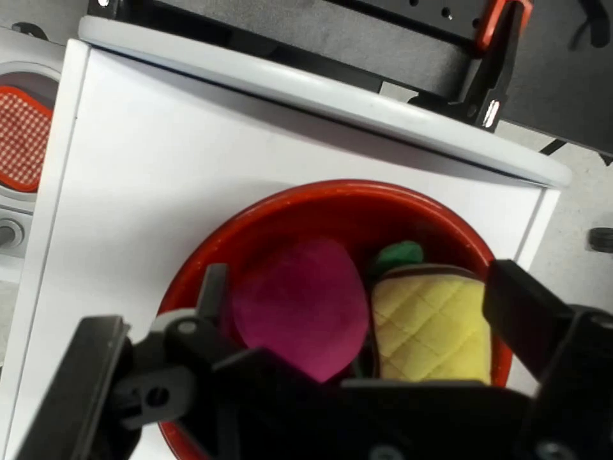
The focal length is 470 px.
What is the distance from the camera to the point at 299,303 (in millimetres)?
193

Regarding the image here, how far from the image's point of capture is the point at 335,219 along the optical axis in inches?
8.31

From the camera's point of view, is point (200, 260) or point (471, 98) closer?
point (200, 260)

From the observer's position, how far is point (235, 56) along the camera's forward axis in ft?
0.560

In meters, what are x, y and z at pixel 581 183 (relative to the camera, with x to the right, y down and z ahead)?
(0.697, -0.118, 1.244)

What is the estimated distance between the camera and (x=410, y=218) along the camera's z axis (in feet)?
0.671

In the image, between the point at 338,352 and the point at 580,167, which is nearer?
the point at 338,352

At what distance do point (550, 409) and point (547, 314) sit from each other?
0.056 metres

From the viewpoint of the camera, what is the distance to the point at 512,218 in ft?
0.864

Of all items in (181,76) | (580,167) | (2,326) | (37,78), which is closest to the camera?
(181,76)

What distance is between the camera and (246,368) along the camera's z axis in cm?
9.1

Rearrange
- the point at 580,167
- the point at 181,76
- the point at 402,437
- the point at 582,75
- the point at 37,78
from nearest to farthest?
the point at 402,437 → the point at 181,76 → the point at 582,75 → the point at 37,78 → the point at 580,167

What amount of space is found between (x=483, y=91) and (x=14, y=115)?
524 millimetres

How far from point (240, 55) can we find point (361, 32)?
0.653ft

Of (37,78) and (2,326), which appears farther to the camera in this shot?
(2,326)

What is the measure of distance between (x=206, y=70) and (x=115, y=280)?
11.5cm

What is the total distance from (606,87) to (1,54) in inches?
24.15

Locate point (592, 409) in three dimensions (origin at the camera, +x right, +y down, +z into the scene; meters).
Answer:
(0.049, 0.031, 0.084)

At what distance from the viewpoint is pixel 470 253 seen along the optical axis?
0.203m

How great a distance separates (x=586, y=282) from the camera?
4.321 ft

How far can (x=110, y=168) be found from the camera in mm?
216

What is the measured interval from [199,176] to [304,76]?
0.079 meters

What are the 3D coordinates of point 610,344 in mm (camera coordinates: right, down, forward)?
(69, 26, 112)
